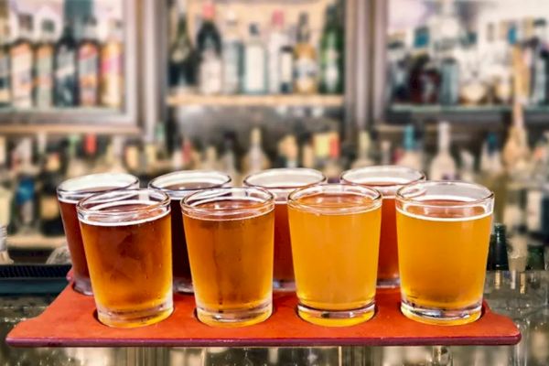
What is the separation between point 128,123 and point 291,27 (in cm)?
72

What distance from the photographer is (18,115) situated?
9.32 feet

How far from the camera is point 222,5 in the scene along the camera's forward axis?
2.89m

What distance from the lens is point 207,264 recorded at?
853 mm

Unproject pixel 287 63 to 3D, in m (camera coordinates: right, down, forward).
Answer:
(0.05, -0.45, 2.93)

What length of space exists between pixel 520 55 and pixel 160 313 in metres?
2.35

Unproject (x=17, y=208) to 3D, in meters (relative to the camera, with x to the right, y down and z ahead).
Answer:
(-0.97, 0.09, 2.95)

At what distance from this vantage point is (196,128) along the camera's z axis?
2.97 meters

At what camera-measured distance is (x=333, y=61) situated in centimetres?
294

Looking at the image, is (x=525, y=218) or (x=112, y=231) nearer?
(x=112, y=231)

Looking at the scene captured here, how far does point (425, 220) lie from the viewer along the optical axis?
0.85m

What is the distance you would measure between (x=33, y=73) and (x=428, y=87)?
1.48m

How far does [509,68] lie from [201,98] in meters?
1.14

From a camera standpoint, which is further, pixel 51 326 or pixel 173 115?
pixel 173 115

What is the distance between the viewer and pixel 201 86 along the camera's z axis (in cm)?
288

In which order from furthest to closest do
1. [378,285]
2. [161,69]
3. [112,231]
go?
1. [161,69]
2. [378,285]
3. [112,231]

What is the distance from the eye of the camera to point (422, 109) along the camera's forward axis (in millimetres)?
2861

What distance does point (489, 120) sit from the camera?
112 inches

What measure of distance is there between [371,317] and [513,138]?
2158mm

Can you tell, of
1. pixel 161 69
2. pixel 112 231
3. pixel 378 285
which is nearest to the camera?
pixel 112 231

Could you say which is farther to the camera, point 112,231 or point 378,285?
point 378,285

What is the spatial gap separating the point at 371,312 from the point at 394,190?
0.52 ft

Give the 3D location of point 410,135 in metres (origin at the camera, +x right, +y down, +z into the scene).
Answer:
(0.50, -0.17, 2.85)
